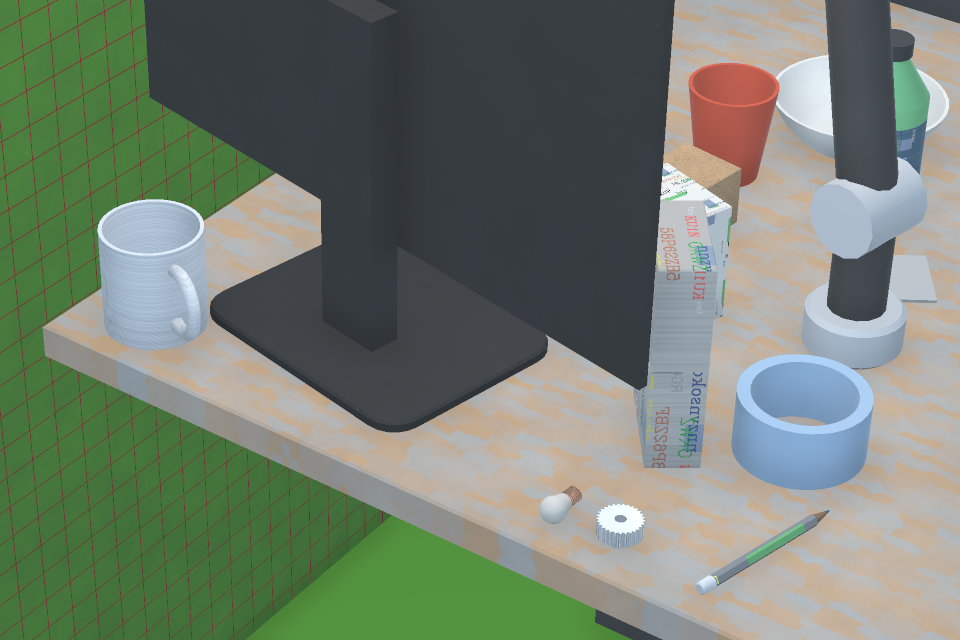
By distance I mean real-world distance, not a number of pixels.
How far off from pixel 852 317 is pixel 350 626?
125.3 cm

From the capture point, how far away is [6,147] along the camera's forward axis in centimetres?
230.4

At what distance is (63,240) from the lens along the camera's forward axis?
2.420m

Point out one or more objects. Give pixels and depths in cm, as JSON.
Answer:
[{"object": "mug", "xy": [153, 274], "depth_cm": 184.0}, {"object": "pencil", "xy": [758, 553], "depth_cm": 168.5}]

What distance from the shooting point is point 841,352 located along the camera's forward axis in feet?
6.121

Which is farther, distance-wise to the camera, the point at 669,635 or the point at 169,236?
the point at 169,236

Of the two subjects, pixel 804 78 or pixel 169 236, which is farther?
pixel 804 78

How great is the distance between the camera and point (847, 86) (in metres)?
1.777

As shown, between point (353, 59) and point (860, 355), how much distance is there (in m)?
0.436

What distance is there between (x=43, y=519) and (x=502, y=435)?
882 millimetres

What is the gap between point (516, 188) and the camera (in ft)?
5.602

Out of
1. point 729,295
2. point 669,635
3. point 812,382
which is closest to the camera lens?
point 669,635

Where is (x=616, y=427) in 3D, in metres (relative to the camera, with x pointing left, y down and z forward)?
(-0.097, 0.076, 1.810)

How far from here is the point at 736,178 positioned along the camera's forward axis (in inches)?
79.26

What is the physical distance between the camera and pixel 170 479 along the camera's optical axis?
2716 millimetres

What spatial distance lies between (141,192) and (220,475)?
423mm

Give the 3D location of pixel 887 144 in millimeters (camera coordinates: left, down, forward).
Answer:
(-288, -124, 1797)

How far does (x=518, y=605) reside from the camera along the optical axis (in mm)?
3026
